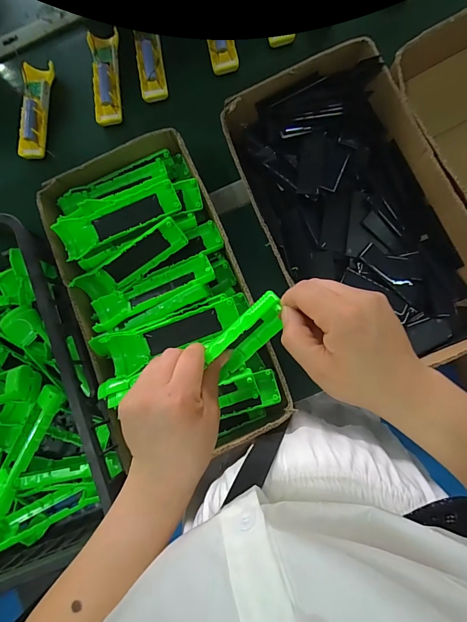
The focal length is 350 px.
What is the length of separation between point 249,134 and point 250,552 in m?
0.509

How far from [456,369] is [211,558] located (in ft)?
3.398

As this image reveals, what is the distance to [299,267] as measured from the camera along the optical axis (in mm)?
475

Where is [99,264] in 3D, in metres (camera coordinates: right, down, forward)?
(-0.178, -0.062, 0.464)

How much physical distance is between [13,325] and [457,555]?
1.761ft

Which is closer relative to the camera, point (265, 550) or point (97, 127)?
point (265, 550)

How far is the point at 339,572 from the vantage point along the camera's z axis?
0.185 m

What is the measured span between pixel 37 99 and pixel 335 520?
74.9cm

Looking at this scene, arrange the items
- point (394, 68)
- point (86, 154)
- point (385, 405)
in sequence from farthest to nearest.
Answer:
point (86, 154), point (394, 68), point (385, 405)

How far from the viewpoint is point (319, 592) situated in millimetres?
179

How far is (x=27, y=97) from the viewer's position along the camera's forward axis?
602 mm

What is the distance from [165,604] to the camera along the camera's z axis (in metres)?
0.189

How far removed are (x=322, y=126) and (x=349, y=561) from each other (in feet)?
1.625

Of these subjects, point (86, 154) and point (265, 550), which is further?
point (86, 154)

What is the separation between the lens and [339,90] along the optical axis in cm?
48.9

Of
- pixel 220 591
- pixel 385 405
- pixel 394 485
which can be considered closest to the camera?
pixel 220 591

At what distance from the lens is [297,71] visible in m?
0.481

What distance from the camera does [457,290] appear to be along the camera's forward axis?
1.499 feet

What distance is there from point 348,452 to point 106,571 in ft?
0.771

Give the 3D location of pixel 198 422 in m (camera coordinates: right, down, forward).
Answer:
(-0.026, 0.081, 0.255)

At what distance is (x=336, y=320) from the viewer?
0.746 ft

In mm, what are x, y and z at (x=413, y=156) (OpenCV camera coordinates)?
(243, -208, 470)

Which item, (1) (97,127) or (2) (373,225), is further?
(1) (97,127)
